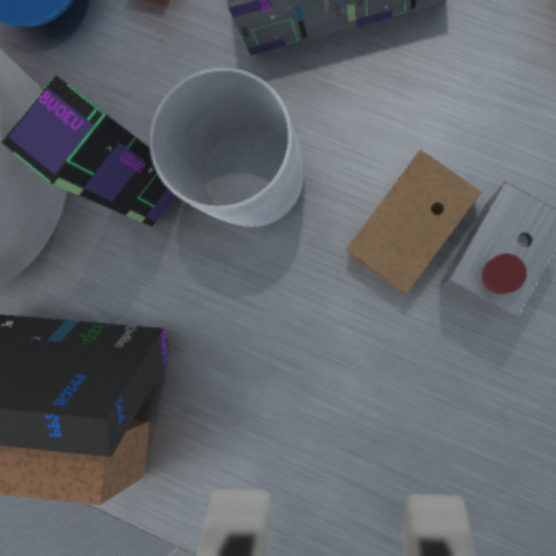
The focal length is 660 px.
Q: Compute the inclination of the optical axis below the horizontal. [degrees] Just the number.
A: 80
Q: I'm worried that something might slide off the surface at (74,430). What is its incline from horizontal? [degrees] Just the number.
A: 30
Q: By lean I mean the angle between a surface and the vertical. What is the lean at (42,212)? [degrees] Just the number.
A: 6
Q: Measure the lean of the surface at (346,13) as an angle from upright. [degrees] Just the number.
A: 0
